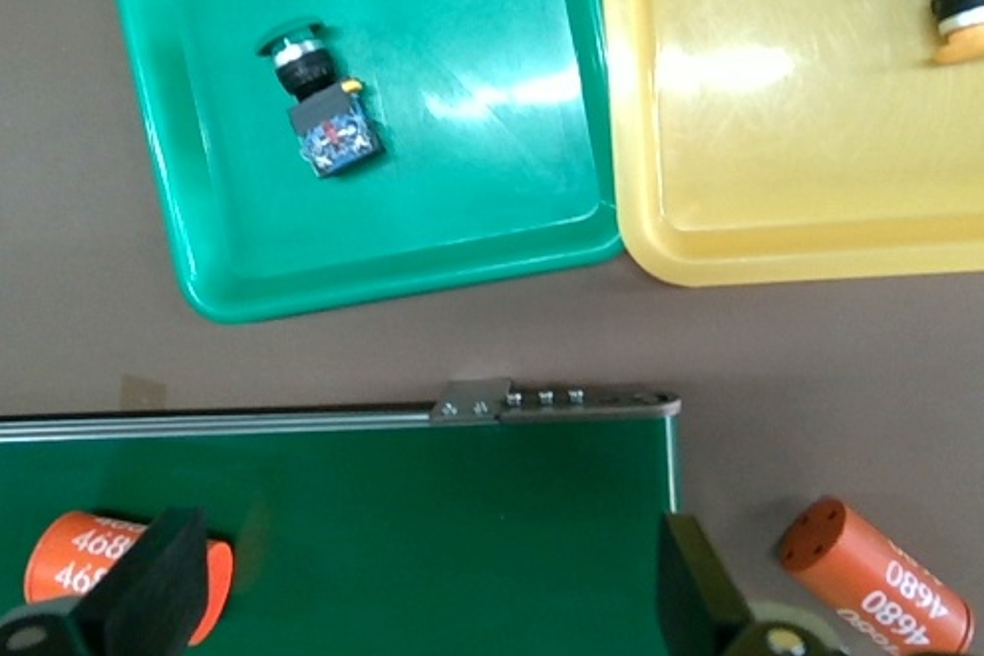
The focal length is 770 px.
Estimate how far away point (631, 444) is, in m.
0.347
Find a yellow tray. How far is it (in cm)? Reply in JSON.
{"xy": [792, 140], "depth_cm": 38.5}
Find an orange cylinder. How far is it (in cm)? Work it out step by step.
Location: (889, 597)
Edges: (850, 622), (905, 554)
Span in pixels = √((905 - 850)² + (622 - 554)²) = 87 px
Real span ≈ 4.3 cm
Distance = focal length · real span / span in pixels = 770 · 4.3 / 87 = 38.1 cm
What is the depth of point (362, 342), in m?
0.431
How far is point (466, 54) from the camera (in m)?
0.405
